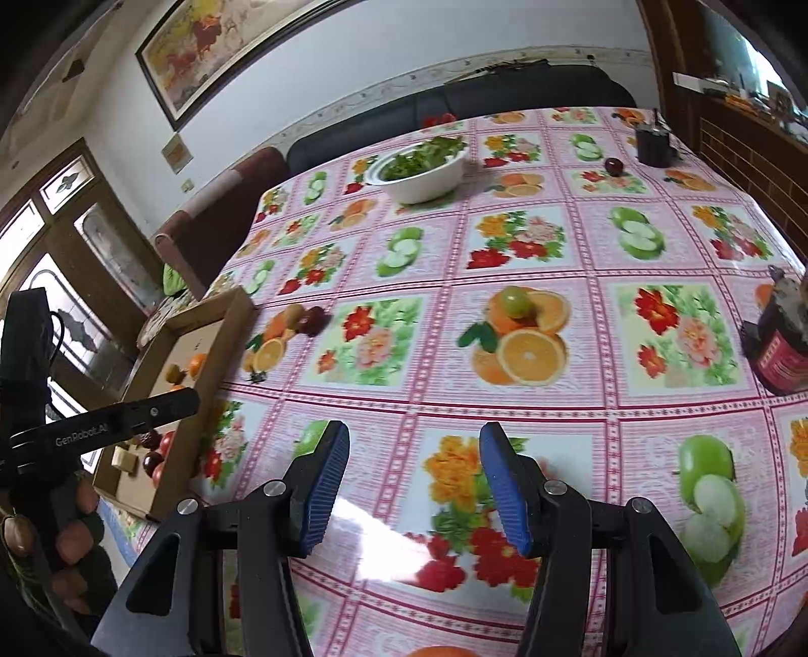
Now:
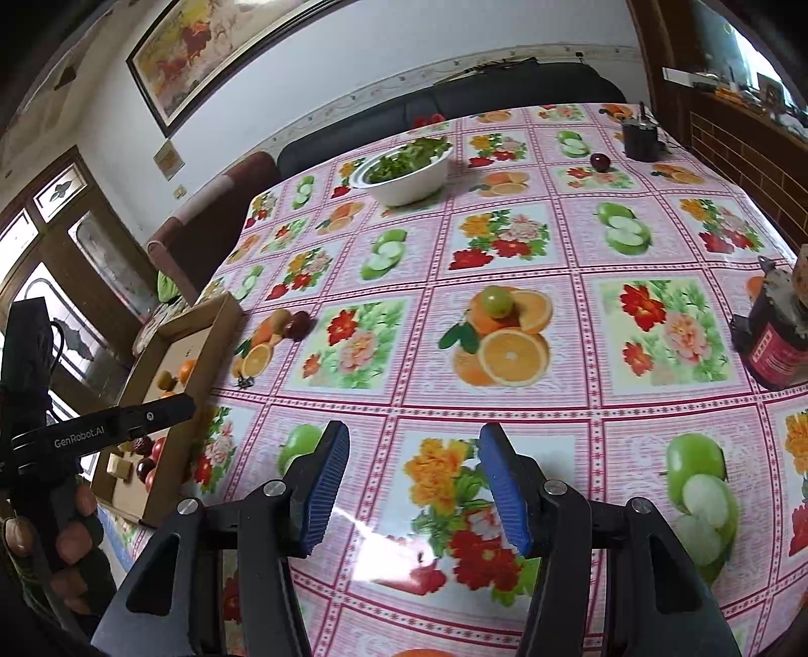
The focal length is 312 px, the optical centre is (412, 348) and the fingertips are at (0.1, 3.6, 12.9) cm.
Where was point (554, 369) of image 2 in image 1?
[572, 370]
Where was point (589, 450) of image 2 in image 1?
[606, 449]
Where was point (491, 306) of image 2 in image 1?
[510, 307]
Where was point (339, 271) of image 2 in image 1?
[353, 267]
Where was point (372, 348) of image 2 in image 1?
[389, 345]
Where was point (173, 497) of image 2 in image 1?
[182, 491]
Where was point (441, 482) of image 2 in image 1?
[461, 480]
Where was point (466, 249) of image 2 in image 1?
[483, 249]
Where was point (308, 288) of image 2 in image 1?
[322, 283]
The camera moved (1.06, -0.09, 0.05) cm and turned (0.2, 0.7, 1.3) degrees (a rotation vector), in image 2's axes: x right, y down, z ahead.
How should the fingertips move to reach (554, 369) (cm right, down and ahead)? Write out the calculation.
In image 1: (572, 370)
Lens distortion: too large to triangulate
Depth by eye ≈ 17.4 cm
Right of the camera ≈ 8.5 cm
Down from the camera ≈ 1.3 cm
Offset = (right, down, depth) - fingertips = (8.5, 1.3, 17.4) - (0.1, 3.6, 12.9) = (8.4, -2.3, 4.5) cm
If I closed now, would that point be between the fingertips? no
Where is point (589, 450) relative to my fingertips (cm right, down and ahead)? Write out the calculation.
In image 1: (606, 449)
Lens distortion: too large to triangulate
Depth by eye ≈ 13.6 cm
Right of the camera ≈ 9.1 cm
Down from the camera ≈ 5.3 cm
Offset = (right, down, depth) - fingertips = (9.1, 5.3, 13.6) - (0.1, 3.6, 12.9) = (9.0, 1.7, 0.7) cm
If I closed now, would that point be between the fingertips? no
